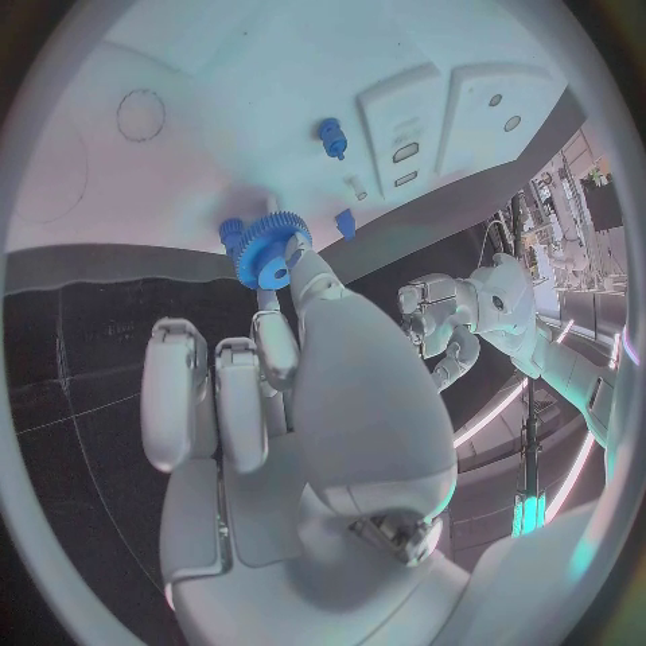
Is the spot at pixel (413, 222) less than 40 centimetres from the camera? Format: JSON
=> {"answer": true}
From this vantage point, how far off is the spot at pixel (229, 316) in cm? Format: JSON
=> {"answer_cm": 69.8}
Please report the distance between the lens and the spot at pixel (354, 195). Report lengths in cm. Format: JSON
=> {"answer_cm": 17.0}
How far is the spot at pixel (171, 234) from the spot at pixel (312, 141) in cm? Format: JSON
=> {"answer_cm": 12.2}
